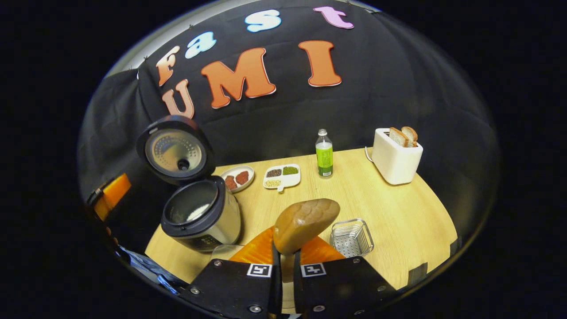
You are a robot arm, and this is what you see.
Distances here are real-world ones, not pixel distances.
range the point at (329, 90) to the point at (204, 128) = 697 millimeters
depth of the point at (204, 128) = 700 millimeters
viewer distance to the point at (223, 111) = 640 millimeters
distance from camera to the point at (323, 164) = 496 millimeters
the point at (366, 184) camera range = 439 millimeters
the point at (311, 235) z-depth = 79 millimeters
distance from the point at (223, 111) to the point at (311, 235) = 739 millimeters
